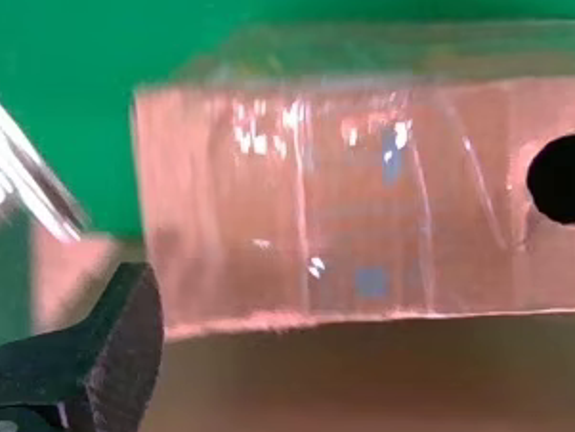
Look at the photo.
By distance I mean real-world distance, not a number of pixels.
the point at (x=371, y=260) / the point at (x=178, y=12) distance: 26.6 cm
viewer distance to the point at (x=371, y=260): 17.5 cm
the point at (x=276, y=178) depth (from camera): 17.2 cm
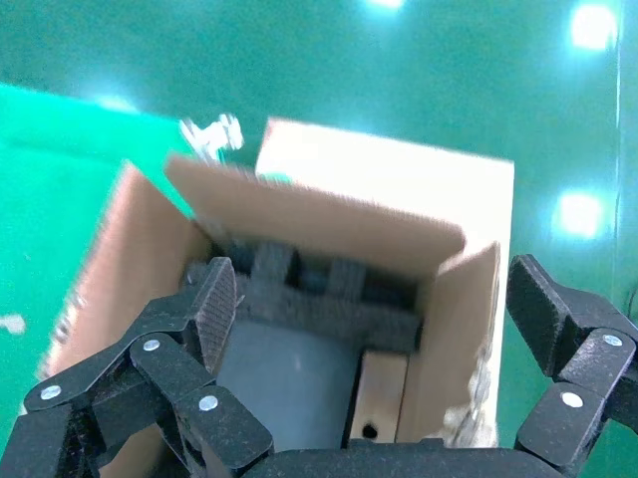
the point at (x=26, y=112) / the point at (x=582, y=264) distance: 66.8 cm
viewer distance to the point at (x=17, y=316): 48.4 cm
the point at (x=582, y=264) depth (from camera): 48.5 cm
